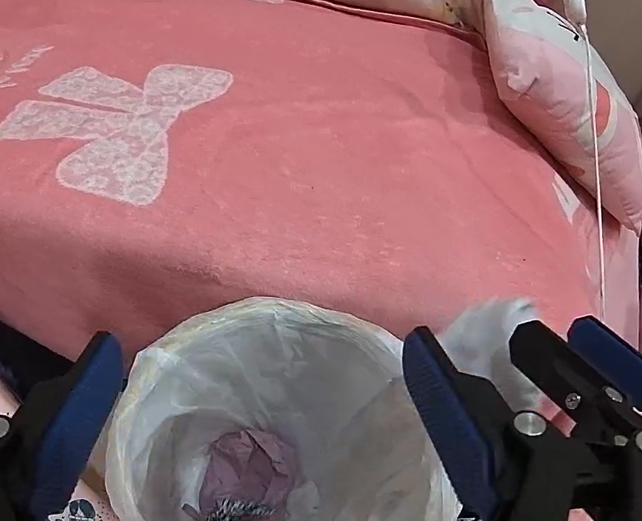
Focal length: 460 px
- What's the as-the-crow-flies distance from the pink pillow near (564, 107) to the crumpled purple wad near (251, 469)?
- Around 0.579 m
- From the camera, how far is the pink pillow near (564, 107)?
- Around 0.512 m
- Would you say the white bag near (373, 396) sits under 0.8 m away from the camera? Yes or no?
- Yes
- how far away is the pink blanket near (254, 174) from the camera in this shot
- Around 0.421 m
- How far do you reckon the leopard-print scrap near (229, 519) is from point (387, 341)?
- Around 0.249 m
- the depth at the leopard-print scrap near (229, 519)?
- Around 0.403 m
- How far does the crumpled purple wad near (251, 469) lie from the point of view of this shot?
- Around 0.455 m
